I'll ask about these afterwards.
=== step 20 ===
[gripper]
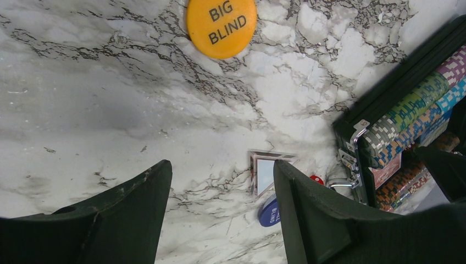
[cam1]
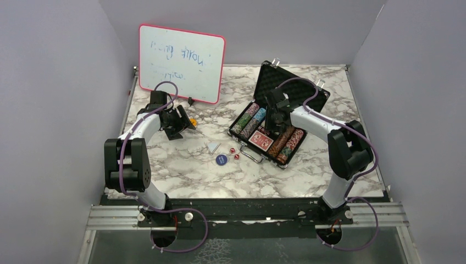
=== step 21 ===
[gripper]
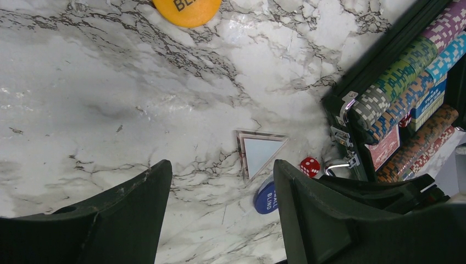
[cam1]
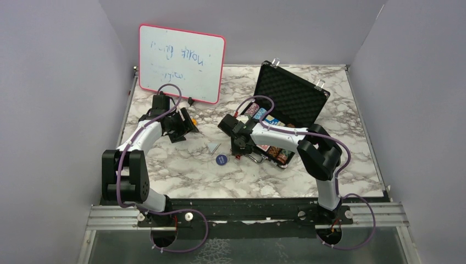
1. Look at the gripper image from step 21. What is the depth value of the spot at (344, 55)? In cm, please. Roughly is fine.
25 cm.
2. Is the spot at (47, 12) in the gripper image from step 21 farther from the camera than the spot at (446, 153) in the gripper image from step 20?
No.
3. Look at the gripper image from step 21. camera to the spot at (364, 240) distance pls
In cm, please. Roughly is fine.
5 cm.
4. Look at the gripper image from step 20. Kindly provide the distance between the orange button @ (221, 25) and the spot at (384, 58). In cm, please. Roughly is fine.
20 cm.
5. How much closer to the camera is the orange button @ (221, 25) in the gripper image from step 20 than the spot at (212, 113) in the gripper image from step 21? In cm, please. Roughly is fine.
5 cm.
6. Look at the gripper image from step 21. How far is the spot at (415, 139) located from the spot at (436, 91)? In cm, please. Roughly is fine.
8 cm.
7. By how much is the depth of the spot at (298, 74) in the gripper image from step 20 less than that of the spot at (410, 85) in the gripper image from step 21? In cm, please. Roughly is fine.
6 cm.
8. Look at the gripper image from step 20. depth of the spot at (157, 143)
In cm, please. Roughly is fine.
18 cm.
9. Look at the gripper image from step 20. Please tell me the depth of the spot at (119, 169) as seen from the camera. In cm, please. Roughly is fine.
18 cm.
